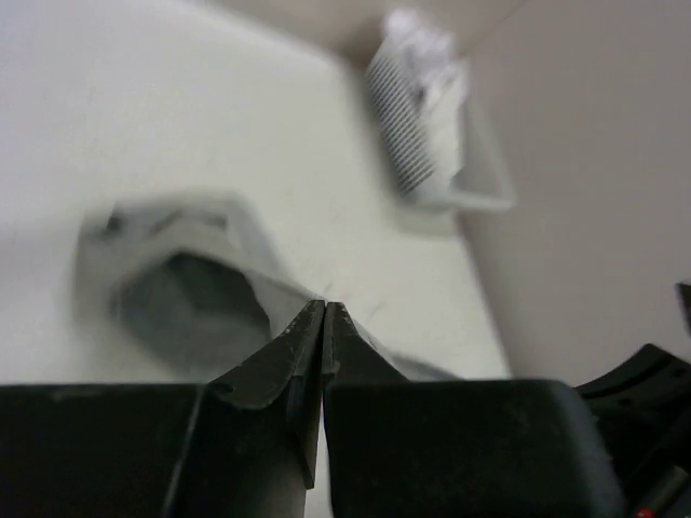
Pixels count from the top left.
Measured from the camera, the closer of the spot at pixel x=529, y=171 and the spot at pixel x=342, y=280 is the spot at pixel x=342, y=280.
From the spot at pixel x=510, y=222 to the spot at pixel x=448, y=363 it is 0.309m.
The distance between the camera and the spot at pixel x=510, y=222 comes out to 0.820m.
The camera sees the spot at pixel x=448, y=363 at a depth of 0.713m.
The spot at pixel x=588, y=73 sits 0.709m from the camera.
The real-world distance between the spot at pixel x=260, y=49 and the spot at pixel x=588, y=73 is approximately 0.559m.
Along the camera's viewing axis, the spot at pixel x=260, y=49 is 0.703m out.
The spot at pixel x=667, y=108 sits 0.632m from the camera.
